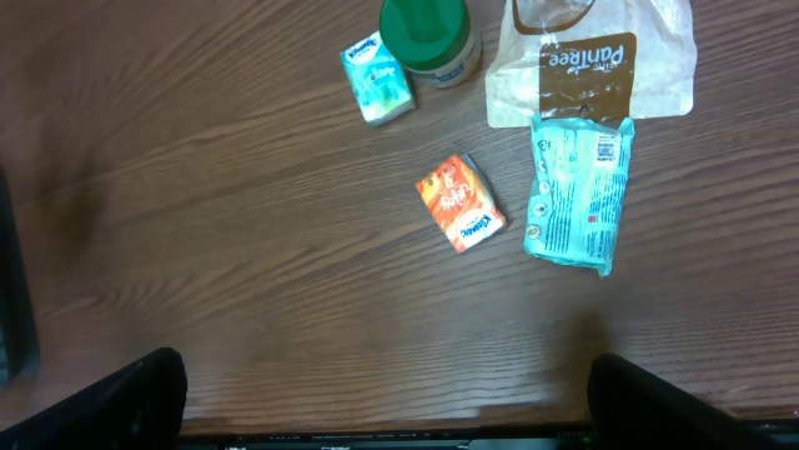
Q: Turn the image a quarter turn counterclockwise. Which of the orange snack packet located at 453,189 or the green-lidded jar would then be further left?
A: the green-lidded jar
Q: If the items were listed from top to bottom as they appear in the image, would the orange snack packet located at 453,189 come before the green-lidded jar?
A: no
